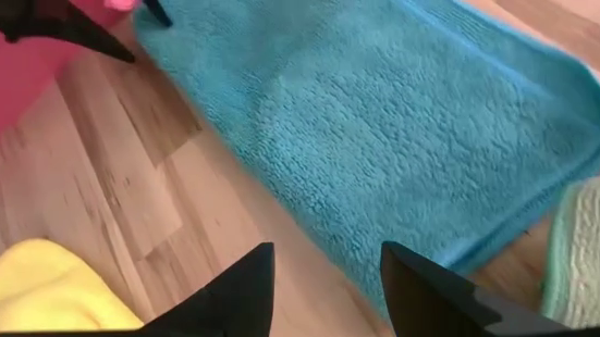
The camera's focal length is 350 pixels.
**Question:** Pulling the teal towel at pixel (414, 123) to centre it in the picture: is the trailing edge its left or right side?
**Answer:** right

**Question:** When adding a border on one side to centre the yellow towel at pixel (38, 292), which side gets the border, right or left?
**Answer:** left

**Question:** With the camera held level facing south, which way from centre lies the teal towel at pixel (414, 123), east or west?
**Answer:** west

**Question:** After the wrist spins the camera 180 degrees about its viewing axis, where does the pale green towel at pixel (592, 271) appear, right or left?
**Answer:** left

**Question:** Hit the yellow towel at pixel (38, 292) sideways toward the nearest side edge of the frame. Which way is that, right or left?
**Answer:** left

